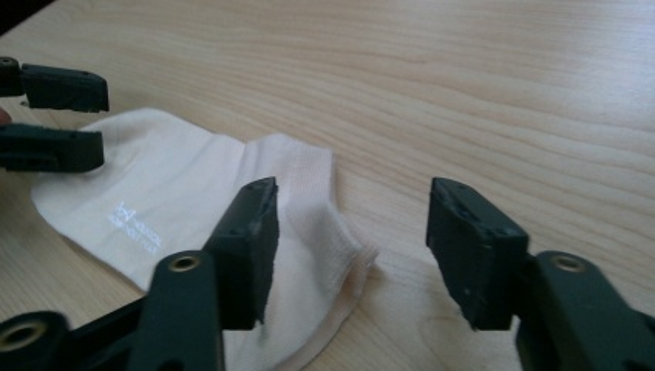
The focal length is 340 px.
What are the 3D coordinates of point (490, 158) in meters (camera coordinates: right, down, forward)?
(0.071, -0.012, 0.145)

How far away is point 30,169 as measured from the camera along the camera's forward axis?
0.162 m

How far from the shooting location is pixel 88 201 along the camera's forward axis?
0.568 feet

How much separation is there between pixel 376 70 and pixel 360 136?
0.051 metres

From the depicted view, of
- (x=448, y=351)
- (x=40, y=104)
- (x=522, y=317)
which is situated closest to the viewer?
(x=522, y=317)

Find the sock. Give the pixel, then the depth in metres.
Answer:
[195, 195], 0.164 metres

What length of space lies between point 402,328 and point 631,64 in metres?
0.162

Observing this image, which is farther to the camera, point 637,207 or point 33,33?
point 33,33

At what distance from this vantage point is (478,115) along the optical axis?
160mm

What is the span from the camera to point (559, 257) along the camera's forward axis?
0.065 meters

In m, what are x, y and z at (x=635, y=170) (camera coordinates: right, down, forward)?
(0.118, -0.005, 0.128)

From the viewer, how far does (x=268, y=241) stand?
82 mm

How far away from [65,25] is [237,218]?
416 mm

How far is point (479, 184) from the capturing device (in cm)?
13.9

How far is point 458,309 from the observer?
0.115 m

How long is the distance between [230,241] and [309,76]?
0.159 metres

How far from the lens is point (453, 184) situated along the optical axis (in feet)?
0.304

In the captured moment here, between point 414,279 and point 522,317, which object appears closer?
point 522,317
